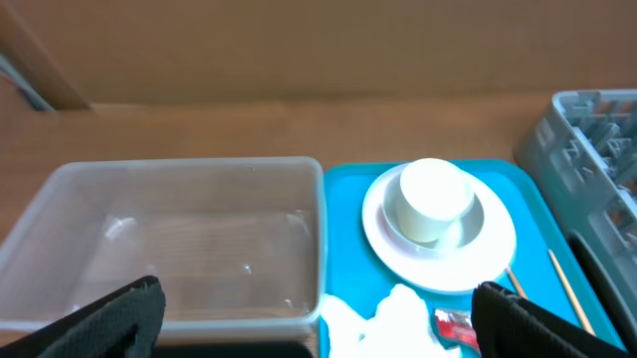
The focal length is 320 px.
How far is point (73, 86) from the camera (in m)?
0.607
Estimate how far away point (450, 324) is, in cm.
31.6
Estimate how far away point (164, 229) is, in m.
0.439
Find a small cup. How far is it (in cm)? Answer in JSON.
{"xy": [434, 195], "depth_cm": 34.5}
